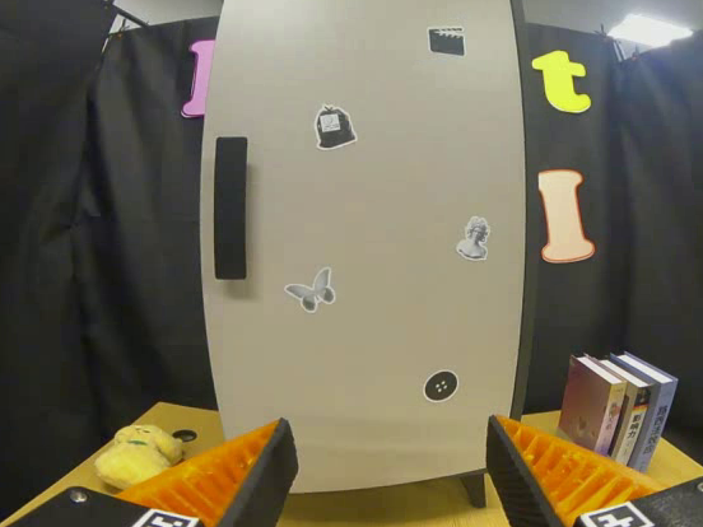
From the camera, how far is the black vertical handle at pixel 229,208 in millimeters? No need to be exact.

Roughly 356 millimeters.

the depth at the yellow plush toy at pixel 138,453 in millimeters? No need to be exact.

Roughly 566 millimeters.

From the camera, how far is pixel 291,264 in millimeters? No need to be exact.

Roughly 386 millimeters.

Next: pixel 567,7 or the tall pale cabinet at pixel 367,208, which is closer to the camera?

The tall pale cabinet at pixel 367,208.

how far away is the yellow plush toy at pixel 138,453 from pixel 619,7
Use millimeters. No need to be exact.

Roughly 3650 millimeters.

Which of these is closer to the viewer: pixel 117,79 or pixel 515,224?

Pixel 515,224.

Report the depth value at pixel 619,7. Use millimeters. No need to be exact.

Roughly 1983 millimeters.

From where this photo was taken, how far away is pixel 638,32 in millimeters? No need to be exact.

Roughly 2083 millimeters.

